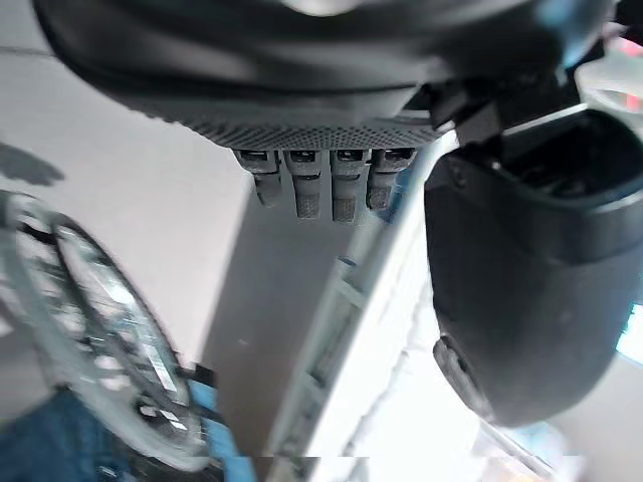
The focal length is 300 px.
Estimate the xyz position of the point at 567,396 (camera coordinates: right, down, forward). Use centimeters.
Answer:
(4.3, 2.7, 5.6)

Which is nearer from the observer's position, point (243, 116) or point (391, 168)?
point (243, 116)

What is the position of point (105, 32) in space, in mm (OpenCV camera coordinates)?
(-36, -34, 46)

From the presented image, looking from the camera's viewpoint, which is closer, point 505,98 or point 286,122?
point 505,98

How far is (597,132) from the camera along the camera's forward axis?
0.045 meters

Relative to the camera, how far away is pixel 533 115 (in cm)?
4.3

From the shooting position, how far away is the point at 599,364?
5.3cm

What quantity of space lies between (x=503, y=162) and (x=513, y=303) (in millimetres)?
23

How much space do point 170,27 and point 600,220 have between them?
6.8 centimetres

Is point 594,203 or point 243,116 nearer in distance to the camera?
point 594,203

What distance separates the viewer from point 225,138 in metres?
0.081

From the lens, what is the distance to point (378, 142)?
7.8 cm

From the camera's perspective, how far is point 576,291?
4.6cm

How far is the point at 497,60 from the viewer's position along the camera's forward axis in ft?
0.126

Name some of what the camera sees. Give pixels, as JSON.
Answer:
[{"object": "chair wheel", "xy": [101, 342]}]

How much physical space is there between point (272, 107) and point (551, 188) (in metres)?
0.050

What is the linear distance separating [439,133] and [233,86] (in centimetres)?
4.2

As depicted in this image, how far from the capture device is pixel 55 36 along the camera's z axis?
46 millimetres
